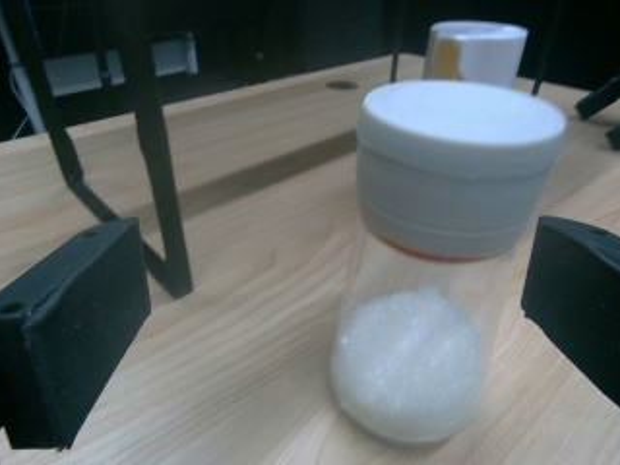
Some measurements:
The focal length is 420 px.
(1) Along the viewing direction, how far away is the wooden table at (260, 252)? I need it in millimetres.
Solution: 311 mm
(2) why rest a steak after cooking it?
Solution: Resting lets the juices settle so less runs out when you slice it.
(3) With the spot at (595, 340) as zero, what's the depth of the spot at (196, 322)? I need it in millimetres.
Solution: 175 mm
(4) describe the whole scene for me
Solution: A clear container with a white lid, partly filled with white grains, sits on a light wood-grain surface between two dark gripper fingers. A black metal frame stands to the left, and a white cup-like object is behind the container. The background is mostly dark, with some pale items at the upper left.
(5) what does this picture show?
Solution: A gripper's view of a white-lidded clear jar holding some white granules on a wood-grain surface, with a black metal frame nearby.
(6) Could you tell me how far apart the spot at (196, 322) and the wooden table at (260, 252) really are? I need it in millimetres.
Solution: 78 mm
